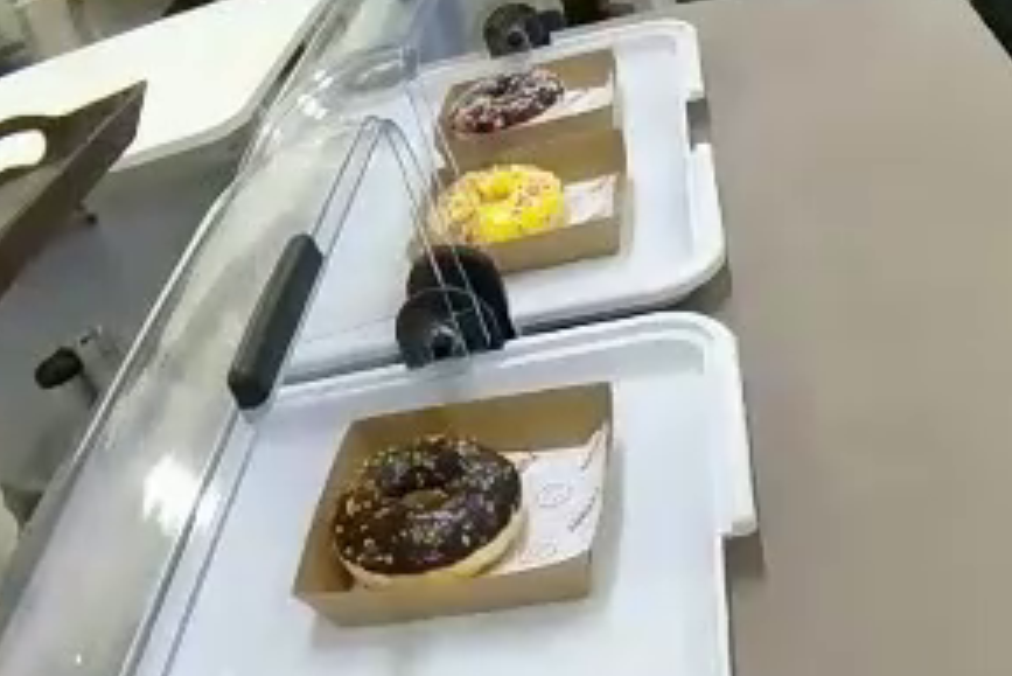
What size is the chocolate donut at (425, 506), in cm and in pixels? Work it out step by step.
Physical size ≈ 9.1 cm
Edges: (333, 515), (520, 492)
Size in pixels = sqrt((520 - 333)^2 + (515 - 492)^2) = 188 px
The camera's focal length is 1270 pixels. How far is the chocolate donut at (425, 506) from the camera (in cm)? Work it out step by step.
Depth = focal length * physical size / size in pixels = 1270 * 9.1 / 188 = 61.5 cm
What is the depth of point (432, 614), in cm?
56.2
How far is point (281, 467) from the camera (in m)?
0.679
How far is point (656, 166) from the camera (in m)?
0.857
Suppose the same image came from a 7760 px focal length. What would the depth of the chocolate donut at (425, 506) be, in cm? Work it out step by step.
Depth = focal length * physical size / size in pixels = 7760 * 9.1 / 188 = 375.6 cm
